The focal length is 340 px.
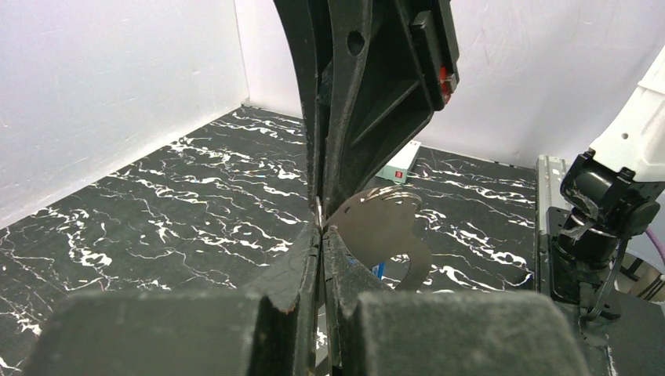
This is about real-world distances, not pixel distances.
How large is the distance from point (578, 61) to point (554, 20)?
8.4cm

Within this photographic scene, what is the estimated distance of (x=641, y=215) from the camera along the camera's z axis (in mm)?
370

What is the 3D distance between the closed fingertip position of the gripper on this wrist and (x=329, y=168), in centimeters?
2.9

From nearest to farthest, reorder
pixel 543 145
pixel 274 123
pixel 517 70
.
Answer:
1. pixel 517 70
2. pixel 543 145
3. pixel 274 123

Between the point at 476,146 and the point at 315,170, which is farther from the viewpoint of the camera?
the point at 476,146

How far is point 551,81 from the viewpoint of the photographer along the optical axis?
613mm

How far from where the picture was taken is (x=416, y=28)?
14.6 centimetres

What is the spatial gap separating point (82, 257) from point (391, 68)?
0.484 metres

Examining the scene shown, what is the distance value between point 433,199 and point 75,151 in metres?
0.617

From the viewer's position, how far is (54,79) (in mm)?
521

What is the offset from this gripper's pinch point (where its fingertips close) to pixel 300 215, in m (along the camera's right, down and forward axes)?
(-0.038, 0.021, 0.383)

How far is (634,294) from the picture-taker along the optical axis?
423 millimetres

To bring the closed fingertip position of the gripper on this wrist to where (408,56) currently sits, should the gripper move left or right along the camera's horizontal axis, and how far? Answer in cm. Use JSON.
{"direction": "right", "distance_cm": 4.1}

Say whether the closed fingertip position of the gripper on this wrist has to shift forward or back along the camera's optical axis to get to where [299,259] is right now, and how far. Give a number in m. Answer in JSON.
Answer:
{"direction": "back", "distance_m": 0.049}

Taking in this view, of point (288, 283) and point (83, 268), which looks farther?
point (83, 268)

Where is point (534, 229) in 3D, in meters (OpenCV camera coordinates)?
(0.319, 0.059, 0.515)

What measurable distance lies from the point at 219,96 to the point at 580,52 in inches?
29.67

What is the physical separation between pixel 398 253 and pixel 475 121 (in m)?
0.646

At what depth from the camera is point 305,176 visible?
62.4 cm

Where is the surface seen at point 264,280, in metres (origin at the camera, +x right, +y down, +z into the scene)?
(-0.016, 0.022, 0.085)

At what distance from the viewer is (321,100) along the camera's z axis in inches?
6.17

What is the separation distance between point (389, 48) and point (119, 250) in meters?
0.464

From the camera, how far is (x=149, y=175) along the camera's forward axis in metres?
0.621

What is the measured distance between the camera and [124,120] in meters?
0.640

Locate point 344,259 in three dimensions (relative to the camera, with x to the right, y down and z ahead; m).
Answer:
(0.005, 0.020, 0.100)

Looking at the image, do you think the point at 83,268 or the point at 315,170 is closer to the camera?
the point at 315,170

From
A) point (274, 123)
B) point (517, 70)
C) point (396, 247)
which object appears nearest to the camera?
point (396, 247)
